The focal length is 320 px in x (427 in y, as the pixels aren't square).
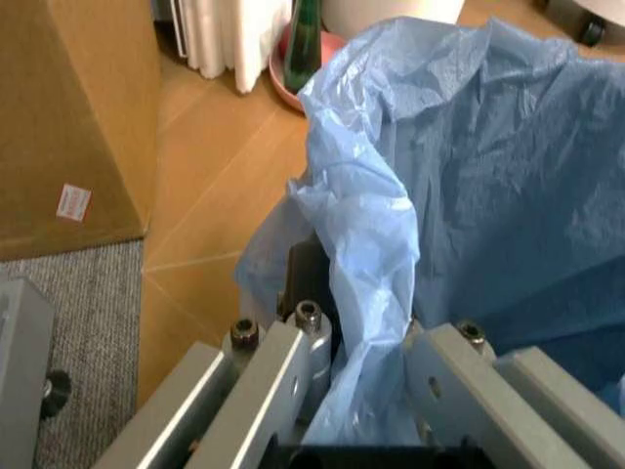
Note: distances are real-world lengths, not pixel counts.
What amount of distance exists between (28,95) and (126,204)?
0.450 ft

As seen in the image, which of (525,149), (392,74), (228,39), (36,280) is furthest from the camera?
(228,39)

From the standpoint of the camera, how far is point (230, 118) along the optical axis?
0.599 m

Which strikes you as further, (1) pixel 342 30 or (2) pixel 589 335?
(1) pixel 342 30

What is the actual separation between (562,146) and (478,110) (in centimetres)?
4.9

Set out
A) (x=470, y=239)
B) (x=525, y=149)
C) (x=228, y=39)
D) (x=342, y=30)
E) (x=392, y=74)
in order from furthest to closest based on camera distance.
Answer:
(x=342, y=30)
(x=228, y=39)
(x=470, y=239)
(x=525, y=149)
(x=392, y=74)

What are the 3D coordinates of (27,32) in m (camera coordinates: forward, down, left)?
(0.264, -0.129, 0.239)

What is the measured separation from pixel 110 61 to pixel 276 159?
27.2 cm

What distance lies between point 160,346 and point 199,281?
0.081m

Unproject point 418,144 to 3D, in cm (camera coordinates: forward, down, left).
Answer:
(15.8, -3.5, -5.5)

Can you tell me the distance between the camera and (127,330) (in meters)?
0.404

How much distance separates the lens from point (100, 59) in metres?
0.340

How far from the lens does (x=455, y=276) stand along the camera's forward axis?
21.0 cm

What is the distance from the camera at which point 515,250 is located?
193 millimetres

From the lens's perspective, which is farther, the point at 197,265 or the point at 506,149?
the point at 197,265

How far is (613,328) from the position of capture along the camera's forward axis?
172 mm

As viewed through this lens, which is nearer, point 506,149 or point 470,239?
point 506,149

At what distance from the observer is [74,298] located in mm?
412

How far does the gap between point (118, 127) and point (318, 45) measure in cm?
36.5

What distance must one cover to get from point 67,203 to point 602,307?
50.9cm

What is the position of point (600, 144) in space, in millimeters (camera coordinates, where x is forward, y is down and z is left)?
(154, -34, -143)

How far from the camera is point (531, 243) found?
188 millimetres

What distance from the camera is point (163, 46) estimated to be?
66.0 cm
